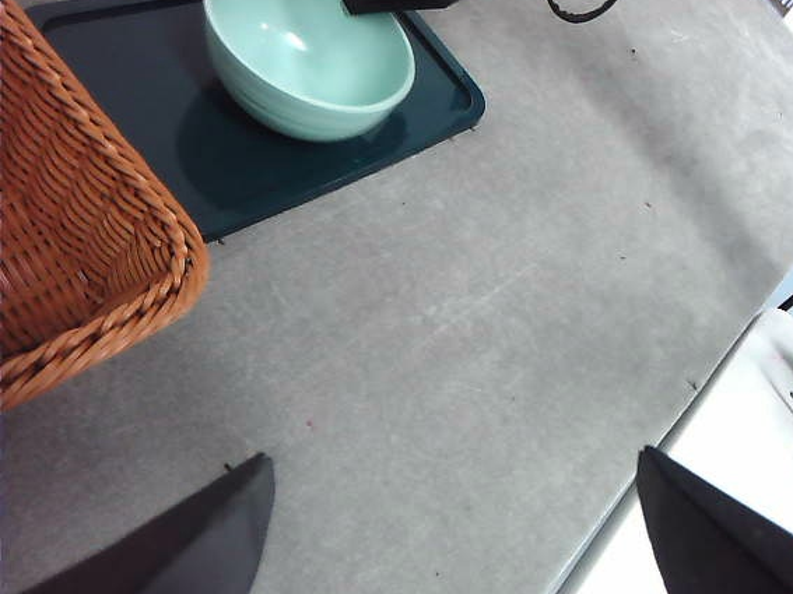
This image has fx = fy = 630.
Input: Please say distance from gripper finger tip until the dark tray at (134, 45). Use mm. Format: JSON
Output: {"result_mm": 361}
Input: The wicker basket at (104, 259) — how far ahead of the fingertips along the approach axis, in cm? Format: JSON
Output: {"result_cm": 17.2}
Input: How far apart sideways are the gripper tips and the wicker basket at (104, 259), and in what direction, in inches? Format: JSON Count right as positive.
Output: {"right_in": -6.3}
